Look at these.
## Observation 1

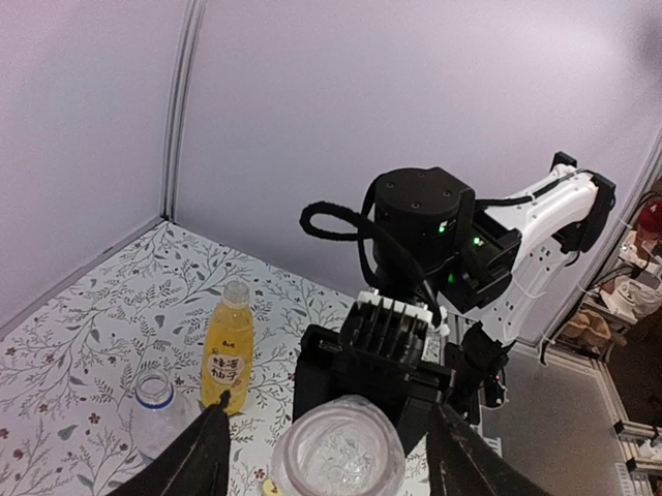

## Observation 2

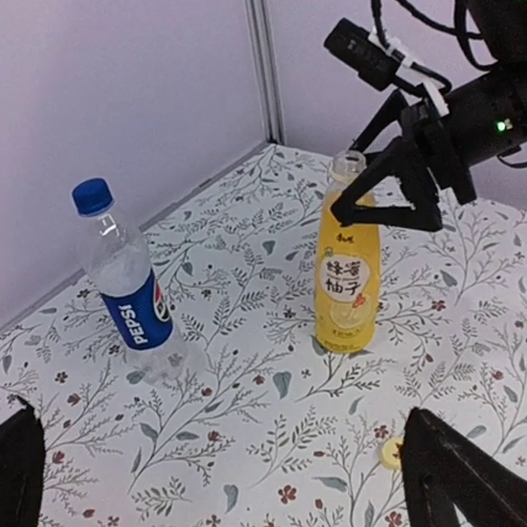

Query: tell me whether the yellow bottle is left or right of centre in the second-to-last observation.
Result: left
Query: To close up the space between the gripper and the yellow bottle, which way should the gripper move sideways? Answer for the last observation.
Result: right
